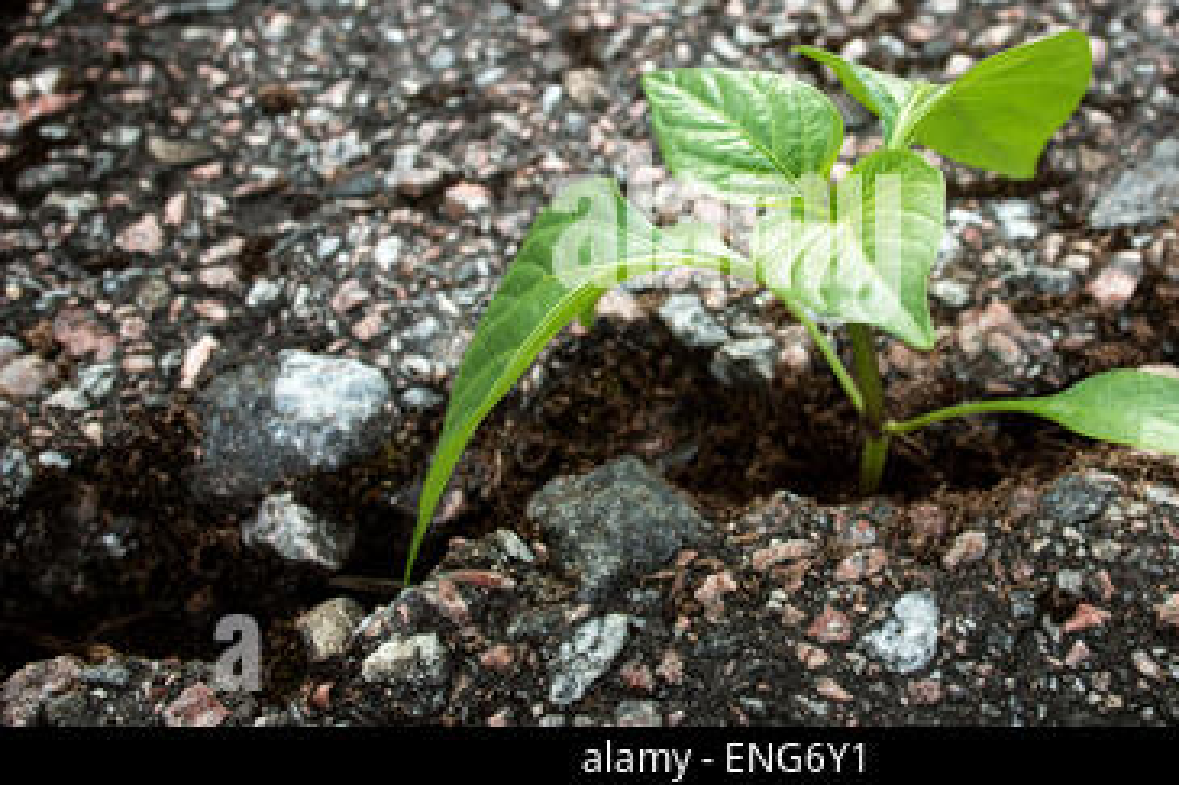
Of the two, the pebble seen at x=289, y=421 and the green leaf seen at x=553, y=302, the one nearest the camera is the green leaf.
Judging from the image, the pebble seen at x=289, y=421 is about 22 millimeters long.
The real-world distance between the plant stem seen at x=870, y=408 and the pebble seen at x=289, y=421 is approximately 62 millimeters.
